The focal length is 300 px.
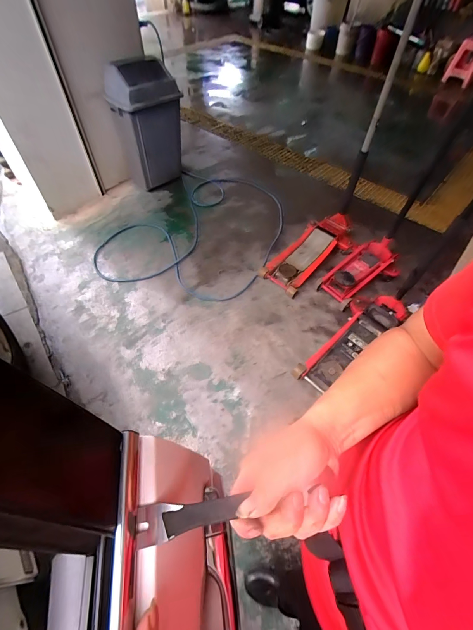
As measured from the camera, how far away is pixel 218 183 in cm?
257.9

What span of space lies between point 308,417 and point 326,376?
106.7 cm

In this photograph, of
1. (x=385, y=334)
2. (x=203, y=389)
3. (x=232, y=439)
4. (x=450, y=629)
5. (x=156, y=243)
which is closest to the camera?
(x=450, y=629)

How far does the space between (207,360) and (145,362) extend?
0.341 m

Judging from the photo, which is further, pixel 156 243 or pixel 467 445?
pixel 156 243

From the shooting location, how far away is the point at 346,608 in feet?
1.007

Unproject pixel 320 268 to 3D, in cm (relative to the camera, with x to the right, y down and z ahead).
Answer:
(55.1, -30.4, 194.2)

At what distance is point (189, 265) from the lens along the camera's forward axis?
191.0 centimetres

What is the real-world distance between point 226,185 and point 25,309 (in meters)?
1.797

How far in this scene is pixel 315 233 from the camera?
2.009 meters

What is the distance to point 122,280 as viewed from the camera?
1.866 m

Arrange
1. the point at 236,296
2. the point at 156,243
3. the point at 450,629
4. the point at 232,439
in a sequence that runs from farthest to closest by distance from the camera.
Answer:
1. the point at 156,243
2. the point at 236,296
3. the point at 232,439
4. the point at 450,629

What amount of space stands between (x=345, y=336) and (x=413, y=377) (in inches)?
46.02

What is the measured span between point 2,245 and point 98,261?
733mm

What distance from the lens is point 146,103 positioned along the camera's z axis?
1850mm

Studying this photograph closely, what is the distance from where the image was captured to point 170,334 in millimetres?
1643

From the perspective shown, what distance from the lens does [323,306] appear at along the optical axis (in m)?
1.796

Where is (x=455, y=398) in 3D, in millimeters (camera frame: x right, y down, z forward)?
(166, 64, 224)

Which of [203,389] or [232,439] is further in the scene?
[203,389]

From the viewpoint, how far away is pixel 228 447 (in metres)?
1.318

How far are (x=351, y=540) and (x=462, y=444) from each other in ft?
0.543

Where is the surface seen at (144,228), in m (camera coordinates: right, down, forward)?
(-0.653, -0.620, 2.104)

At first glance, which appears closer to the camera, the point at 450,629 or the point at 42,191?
the point at 450,629
